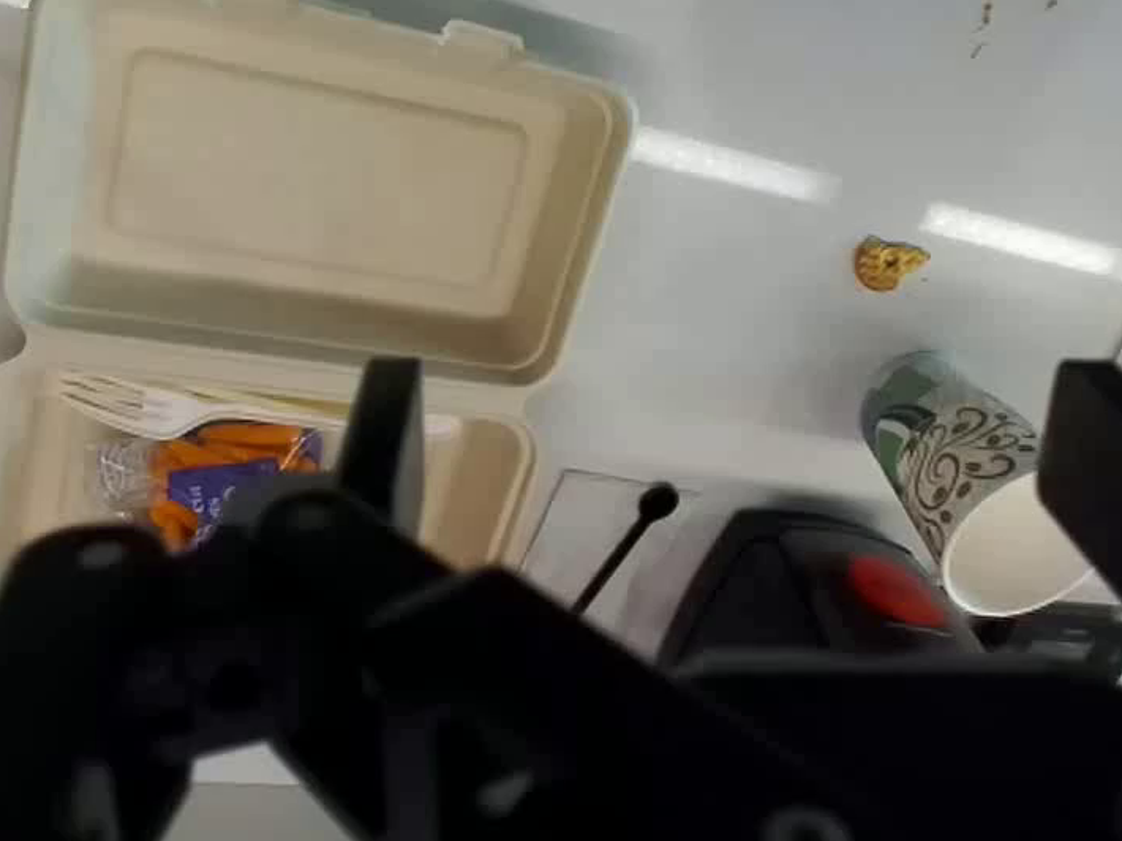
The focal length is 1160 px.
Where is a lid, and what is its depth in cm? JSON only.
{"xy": [315, 177], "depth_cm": 47.6}
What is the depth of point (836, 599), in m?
0.538
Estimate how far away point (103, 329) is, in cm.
44.0
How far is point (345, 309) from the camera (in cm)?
49.9
